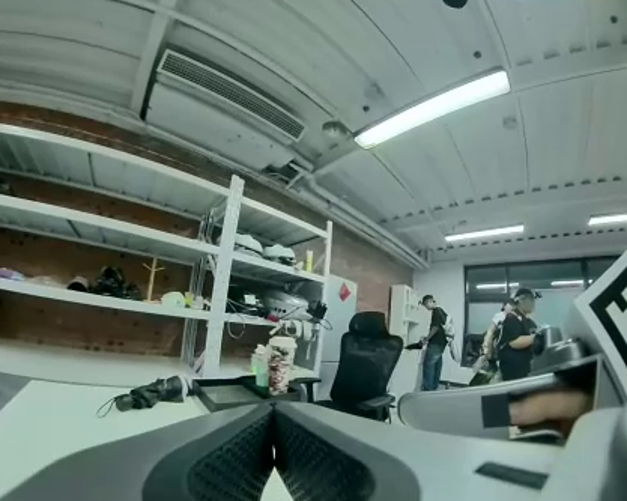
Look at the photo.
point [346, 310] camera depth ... 224 centimeters.
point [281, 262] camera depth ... 183 centimeters.
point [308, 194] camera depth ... 264 centimeters.
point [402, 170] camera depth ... 274 centimeters.
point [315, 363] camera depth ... 181 centimeters.
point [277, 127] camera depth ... 181 centimeters.
